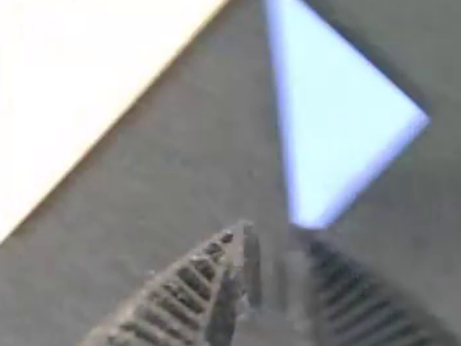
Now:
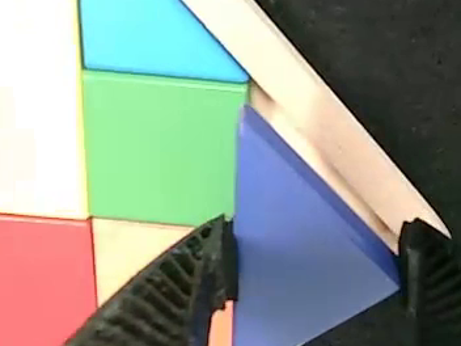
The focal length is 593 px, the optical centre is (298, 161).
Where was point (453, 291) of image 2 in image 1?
on the gripper
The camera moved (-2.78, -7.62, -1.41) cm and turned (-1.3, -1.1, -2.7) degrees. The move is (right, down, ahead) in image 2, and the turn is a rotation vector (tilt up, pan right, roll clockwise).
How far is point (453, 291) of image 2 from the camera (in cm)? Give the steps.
Match in image 1: it moves with the camera, so can't triangulate
Depth by eye ≈ 10.6 cm
